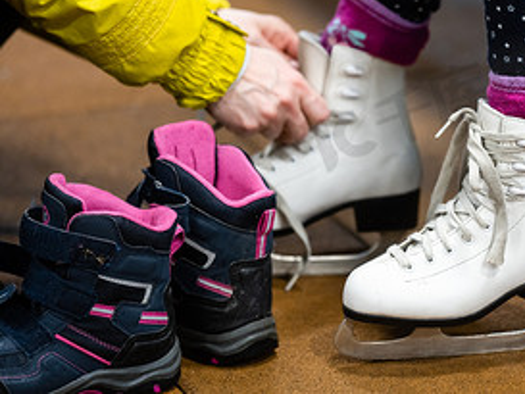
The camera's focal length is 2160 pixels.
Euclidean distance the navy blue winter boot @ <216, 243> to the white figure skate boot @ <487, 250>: 0.20 m.
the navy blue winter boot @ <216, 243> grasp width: 0.07 m.
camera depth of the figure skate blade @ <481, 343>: 1.61 m.
